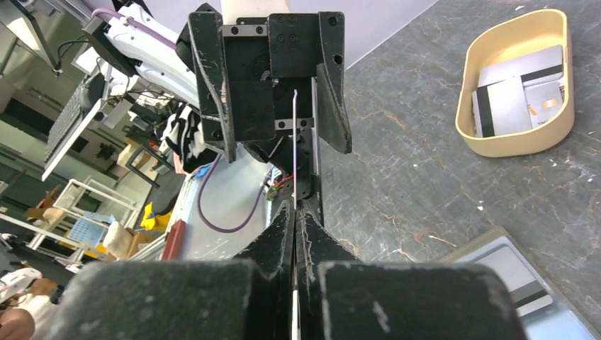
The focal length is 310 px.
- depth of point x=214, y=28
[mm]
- 220mm.
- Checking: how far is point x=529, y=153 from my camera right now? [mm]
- 317mm.
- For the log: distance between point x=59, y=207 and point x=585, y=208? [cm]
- 489.7cm.
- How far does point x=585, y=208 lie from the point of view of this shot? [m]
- 0.266m.
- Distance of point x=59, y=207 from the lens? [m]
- 3.859m.
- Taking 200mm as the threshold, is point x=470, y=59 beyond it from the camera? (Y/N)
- Y.
